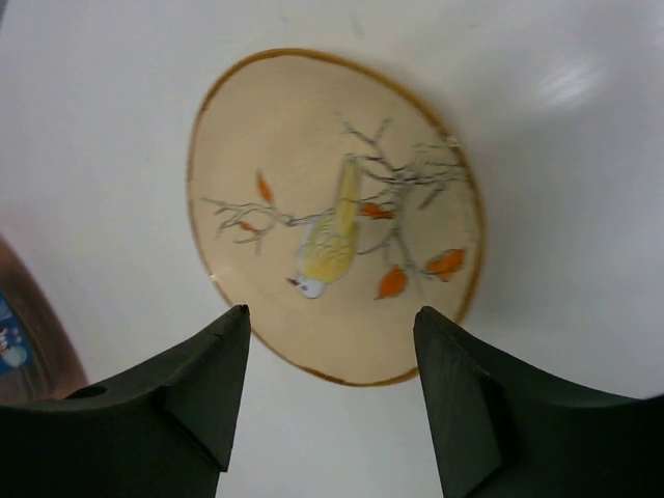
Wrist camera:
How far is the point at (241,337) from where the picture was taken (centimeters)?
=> The point at (241,337) lies at roughly 13.4 centimeters from the camera.
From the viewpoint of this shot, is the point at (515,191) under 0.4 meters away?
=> yes
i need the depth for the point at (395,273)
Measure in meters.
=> Relative to the camera, the point at (395,273) sits at a depth of 0.228 meters.
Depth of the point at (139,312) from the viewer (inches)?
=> The z-distance from the camera to the point at (139,312) is 16.9 inches.
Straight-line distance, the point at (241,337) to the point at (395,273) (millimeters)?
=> Between the point at (241,337) and the point at (395,273), the distance is 115 millimeters.
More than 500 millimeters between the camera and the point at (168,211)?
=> no
